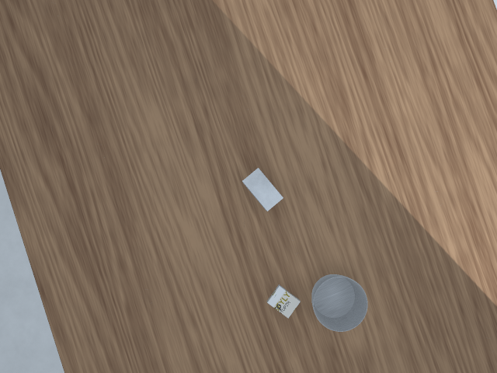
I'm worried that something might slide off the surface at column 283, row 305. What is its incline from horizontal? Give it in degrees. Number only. 0
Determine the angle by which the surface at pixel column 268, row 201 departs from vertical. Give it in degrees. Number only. 90
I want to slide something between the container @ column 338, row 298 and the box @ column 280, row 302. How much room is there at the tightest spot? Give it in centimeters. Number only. 2.3
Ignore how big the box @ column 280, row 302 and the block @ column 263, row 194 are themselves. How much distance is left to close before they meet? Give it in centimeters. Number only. 15.6
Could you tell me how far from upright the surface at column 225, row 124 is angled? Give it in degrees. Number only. 90
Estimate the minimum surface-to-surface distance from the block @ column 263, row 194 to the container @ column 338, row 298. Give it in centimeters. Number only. 17.3
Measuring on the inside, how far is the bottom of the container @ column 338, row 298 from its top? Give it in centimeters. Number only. 6.5
